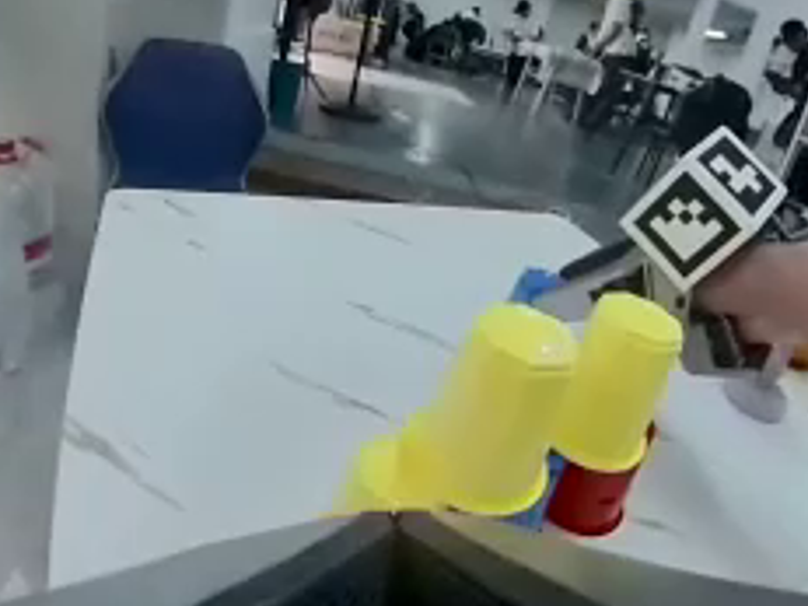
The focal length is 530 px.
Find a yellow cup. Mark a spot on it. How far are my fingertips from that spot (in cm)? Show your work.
Where the fingertips would meet: pixel (424, 498), depth ≈ 11.0 cm
Yellow cup: pixel (477, 450), depth ≈ 21.4 cm
Ahead = object depth − fingertip depth = 21.4 − 11.0 = 10.4 cm
Right of the fingertips ≈ 3.0 cm
Down from the fingertips ≈ 2.9 cm
Straight-line distance = √(ahead² + right² + down²) = √(10.4² + 3.0² + 2.9²) = 11.2 cm
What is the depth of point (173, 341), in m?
0.393
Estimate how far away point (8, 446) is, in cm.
103.2
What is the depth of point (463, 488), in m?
0.220
